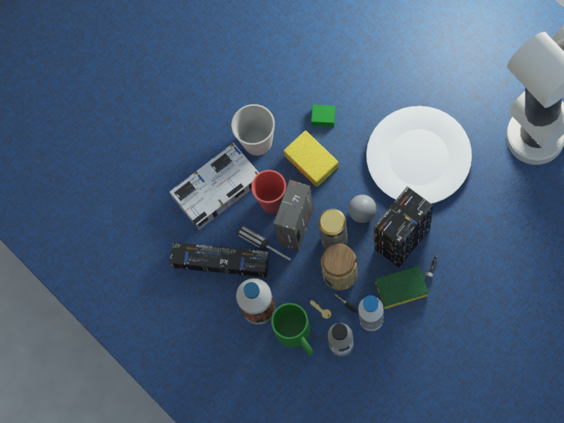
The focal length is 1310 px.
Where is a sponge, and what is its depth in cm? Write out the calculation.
Position in the image: (401, 287)
Edges: (379, 294), (424, 280)
Span in the image = √((424 − 379)² + (294 − 280)²) = 47 px
Real span ≈ 9.2 cm
Distance = focal length × real span / span in the image = 1310 × 9.2 / 47 = 256.4 cm
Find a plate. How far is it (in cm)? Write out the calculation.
Position in the image: (419, 153)
Edges: (367, 148), (470, 159)
Span in the image = √((470 − 367)² + (159 − 148)²) = 104 px
Real span ≈ 21.1 cm
Distance = focal length × real span / span in the image = 1310 × 21.1 / 104 = 265.8 cm
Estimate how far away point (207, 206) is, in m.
2.657
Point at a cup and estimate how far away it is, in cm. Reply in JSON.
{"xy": [268, 189], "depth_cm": 267.9}
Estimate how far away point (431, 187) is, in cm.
266.7
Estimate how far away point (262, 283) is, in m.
2.523
